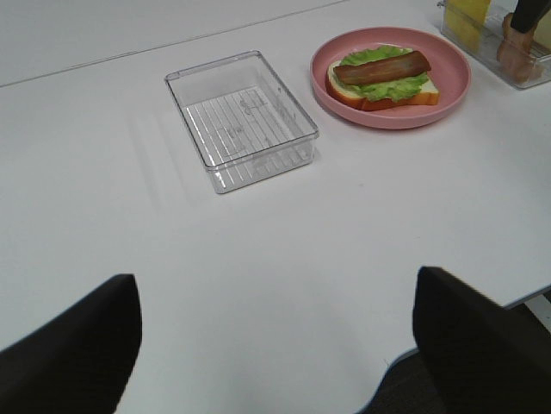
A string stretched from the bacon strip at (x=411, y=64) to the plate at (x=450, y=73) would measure 6.2 centimeters.
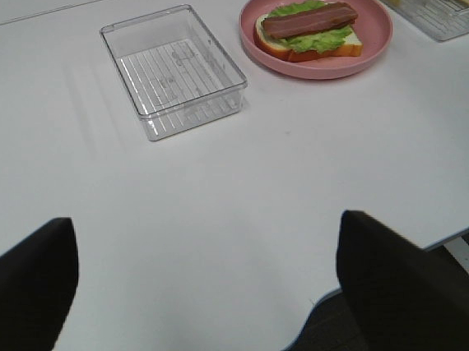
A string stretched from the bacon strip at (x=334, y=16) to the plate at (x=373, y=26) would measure 6.3 centimeters.
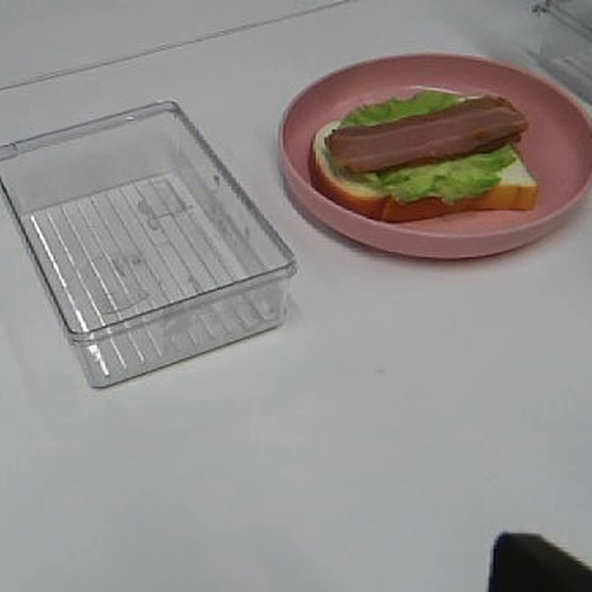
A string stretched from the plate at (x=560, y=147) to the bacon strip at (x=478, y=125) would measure 6.3 centimeters.
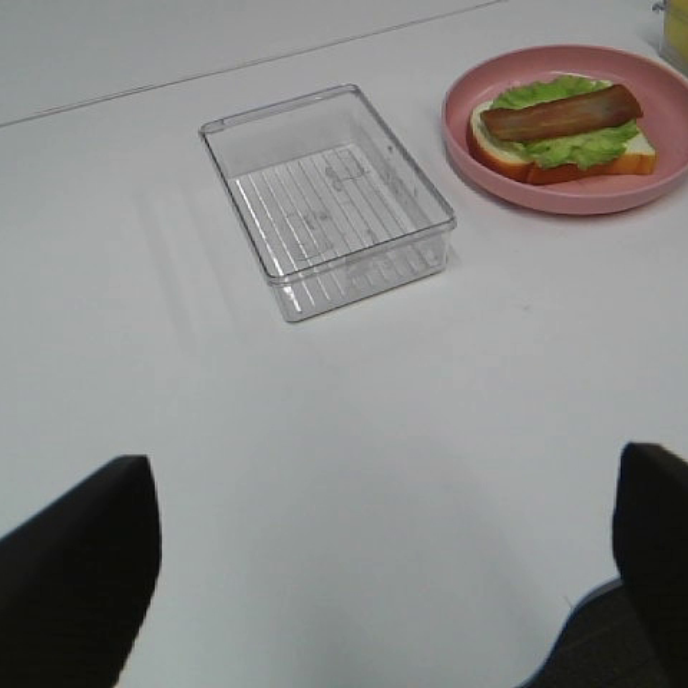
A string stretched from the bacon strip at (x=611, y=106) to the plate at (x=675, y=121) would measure 6.2 centimeters.
